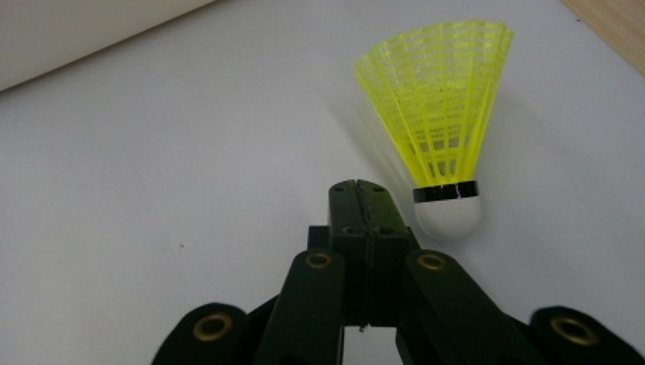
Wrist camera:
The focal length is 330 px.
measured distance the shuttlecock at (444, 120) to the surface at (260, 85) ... 10 cm
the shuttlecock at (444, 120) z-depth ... 13 cm
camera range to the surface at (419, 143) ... 14 cm
